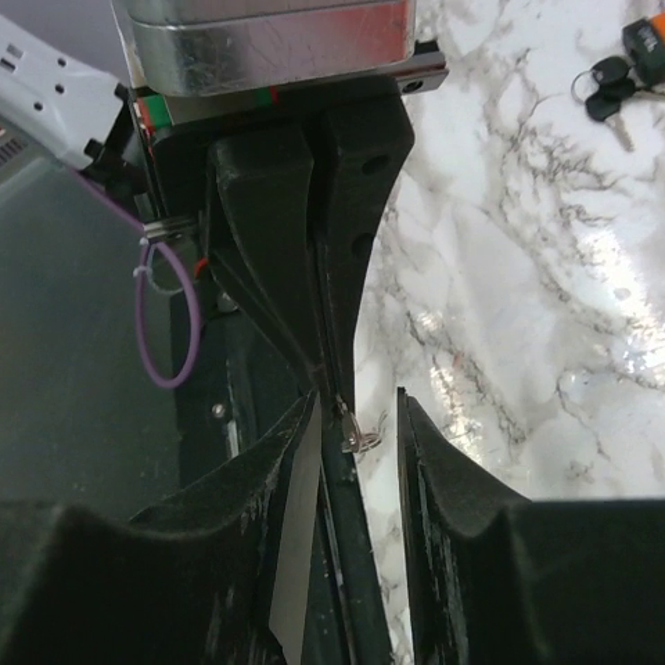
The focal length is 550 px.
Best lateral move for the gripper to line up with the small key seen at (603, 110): right.
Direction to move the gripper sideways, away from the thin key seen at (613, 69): left.
